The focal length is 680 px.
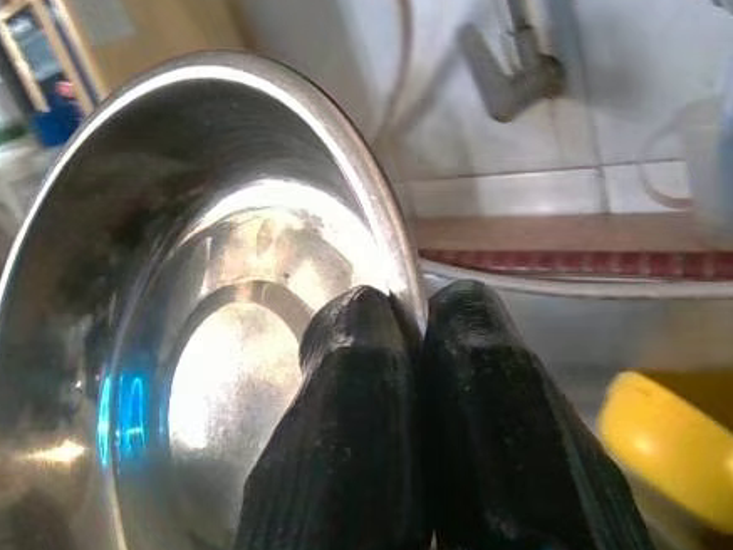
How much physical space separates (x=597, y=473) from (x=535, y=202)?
19.45 inches

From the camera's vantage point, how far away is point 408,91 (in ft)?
1.858

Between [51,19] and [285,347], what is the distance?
49.1cm

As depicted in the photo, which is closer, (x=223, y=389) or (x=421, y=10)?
(x=223, y=389)

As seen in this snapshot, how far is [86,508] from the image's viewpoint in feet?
0.631

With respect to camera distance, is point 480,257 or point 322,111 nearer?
point 322,111

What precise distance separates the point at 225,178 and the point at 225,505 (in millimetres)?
83

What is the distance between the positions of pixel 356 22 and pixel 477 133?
14.0 cm

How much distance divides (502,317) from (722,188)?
34.9 centimetres

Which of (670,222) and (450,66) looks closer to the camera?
(670,222)

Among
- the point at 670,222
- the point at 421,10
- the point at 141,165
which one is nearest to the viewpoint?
the point at 141,165

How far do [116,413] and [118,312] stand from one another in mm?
30

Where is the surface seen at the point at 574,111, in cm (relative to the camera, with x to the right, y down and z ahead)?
(14.7, -11.6, 48.2)

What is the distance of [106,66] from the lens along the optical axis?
53.6cm

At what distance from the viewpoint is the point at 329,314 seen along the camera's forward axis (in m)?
0.095

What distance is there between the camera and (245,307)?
0.173 meters

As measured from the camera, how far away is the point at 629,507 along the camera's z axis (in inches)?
2.50

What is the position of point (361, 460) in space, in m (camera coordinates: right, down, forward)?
(0.000, 0.017, 0.062)

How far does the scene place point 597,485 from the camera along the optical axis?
6.3 cm

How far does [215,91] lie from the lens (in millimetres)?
138

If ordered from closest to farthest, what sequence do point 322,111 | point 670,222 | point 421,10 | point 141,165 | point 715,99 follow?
point 322,111 → point 141,165 → point 715,99 → point 670,222 → point 421,10

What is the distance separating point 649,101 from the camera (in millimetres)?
445

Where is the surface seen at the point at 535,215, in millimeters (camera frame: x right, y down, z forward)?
(135, -47, 541)
